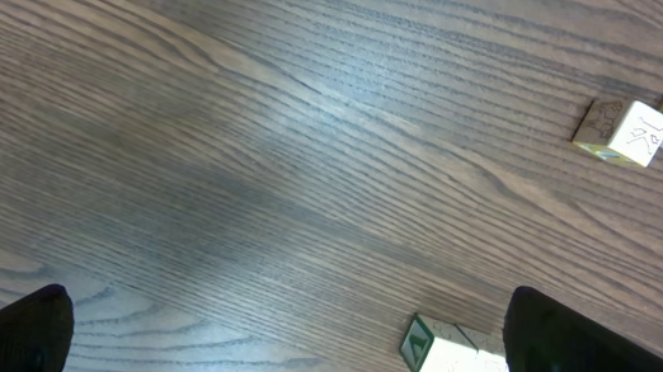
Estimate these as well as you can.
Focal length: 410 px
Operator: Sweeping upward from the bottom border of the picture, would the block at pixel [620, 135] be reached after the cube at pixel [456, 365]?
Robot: Yes.
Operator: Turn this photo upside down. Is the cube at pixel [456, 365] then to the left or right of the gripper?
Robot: Left.
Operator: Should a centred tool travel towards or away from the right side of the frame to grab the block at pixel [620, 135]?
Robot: Towards.
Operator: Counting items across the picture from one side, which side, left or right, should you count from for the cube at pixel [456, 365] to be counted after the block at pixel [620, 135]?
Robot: Right.
